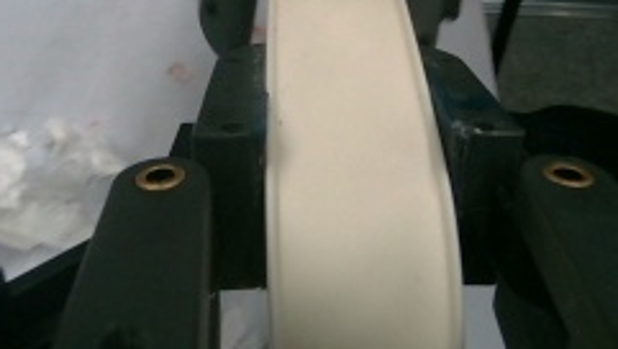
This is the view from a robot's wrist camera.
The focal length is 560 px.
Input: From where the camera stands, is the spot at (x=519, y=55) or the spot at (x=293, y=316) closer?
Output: The spot at (x=293, y=316).
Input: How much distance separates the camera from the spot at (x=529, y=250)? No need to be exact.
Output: Roughly 8cm.
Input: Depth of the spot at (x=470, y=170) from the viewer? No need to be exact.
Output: Roughly 8cm.
